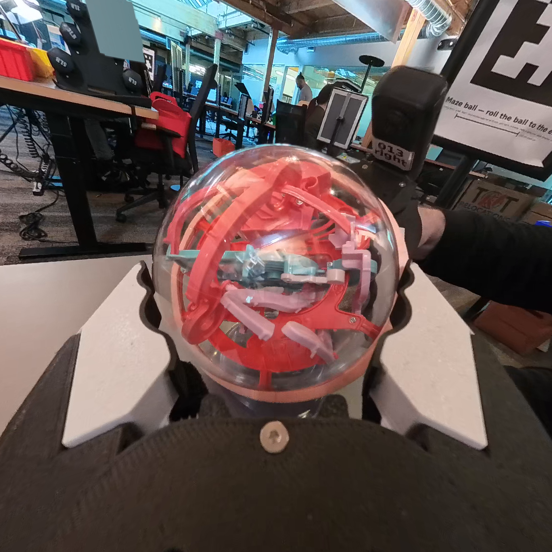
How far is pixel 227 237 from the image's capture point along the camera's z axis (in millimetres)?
109

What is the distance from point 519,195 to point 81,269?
6.057m

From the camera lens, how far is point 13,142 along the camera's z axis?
2428 mm

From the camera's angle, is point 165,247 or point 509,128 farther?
point 509,128

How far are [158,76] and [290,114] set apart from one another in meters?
1.307

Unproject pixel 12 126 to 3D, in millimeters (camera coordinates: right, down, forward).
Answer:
(-2679, -1521, 2355)

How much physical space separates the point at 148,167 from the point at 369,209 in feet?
6.188

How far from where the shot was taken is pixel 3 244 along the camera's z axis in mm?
1231

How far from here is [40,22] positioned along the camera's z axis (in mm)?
1992

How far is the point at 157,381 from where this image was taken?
64mm

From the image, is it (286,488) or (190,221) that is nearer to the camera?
(286,488)

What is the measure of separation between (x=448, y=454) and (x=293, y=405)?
0.158m

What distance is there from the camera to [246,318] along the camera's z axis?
0.340 feet

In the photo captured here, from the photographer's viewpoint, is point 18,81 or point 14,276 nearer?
point 14,276

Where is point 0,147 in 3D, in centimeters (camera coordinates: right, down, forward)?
(-269.7, -125.9, 226.7)

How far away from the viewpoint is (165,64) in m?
2.106

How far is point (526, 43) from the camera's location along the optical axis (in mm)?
335

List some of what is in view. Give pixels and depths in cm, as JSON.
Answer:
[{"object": "desk", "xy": [74, 98], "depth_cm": 90.1}, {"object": "maze ball", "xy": [277, 227], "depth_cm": 11.4}, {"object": "white table", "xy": [44, 298], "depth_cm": 21.9}, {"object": "marker sign", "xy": [501, 74], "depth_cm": 35.6}]
